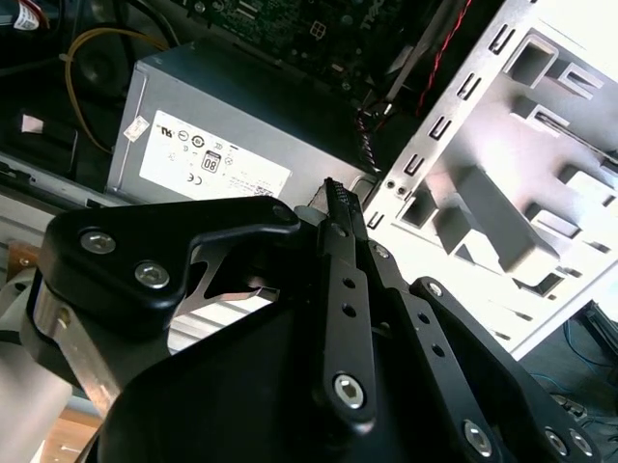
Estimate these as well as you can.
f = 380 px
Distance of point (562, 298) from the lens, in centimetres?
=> approx. 46.2 centimetres
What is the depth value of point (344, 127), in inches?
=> approx. 10.5 inches
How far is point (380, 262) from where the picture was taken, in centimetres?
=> approx. 12.1 centimetres
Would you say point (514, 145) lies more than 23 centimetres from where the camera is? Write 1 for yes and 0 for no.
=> 1
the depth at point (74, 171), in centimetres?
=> approx. 22.2 centimetres
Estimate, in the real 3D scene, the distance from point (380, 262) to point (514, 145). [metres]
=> approx. 0.304 metres
